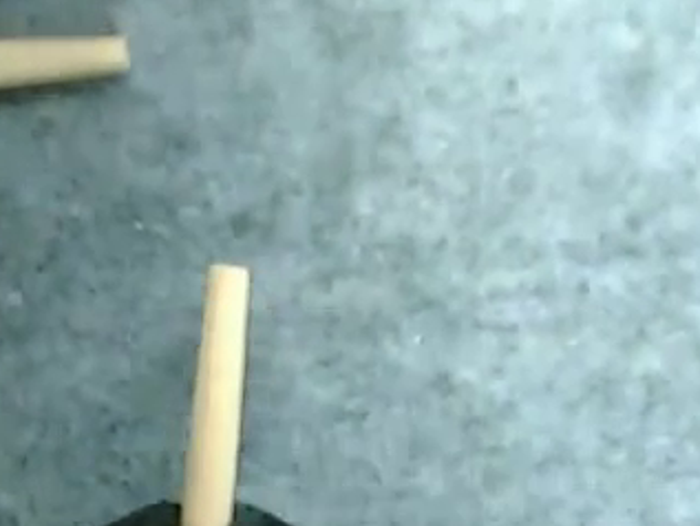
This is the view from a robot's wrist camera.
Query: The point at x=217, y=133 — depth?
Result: 12.3 centimeters.
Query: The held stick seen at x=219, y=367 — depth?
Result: 12.3 centimeters.
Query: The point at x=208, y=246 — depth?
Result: 12.4 centimeters.
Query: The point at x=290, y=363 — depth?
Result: 12.7 centimeters.
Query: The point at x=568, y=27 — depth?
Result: 12.2 centimeters.
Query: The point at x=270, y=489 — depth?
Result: 12.9 centimeters.
